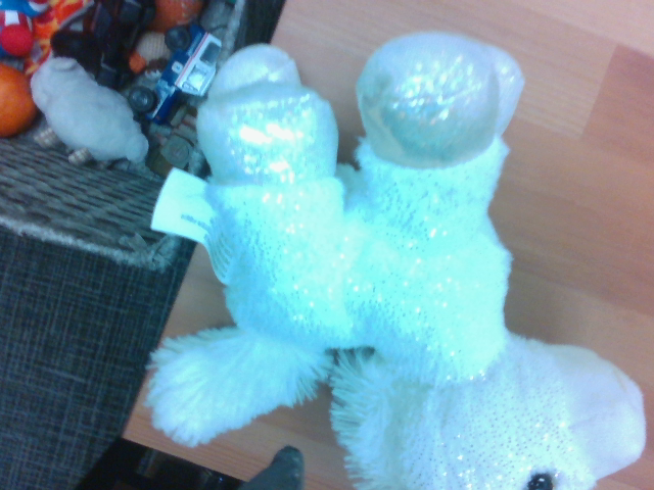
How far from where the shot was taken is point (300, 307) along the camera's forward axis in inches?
8.58

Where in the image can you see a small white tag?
(183,206)

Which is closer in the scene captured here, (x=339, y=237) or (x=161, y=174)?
(x=339, y=237)

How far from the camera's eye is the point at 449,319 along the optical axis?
0.211 meters

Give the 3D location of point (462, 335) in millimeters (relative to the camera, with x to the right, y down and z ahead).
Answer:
(46, 33, 212)

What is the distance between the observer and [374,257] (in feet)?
0.701

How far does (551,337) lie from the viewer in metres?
0.288

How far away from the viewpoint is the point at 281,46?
28.2cm

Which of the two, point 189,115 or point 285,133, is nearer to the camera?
point 285,133

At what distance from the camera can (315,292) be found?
0.216m

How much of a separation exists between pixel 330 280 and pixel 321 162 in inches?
1.61

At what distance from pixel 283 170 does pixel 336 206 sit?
0.023m

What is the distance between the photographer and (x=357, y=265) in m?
0.215

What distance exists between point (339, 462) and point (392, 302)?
0.121 meters

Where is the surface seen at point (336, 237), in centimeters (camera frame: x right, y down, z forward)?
(0.3, -0.1, 21.4)

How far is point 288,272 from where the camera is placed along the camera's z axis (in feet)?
0.705
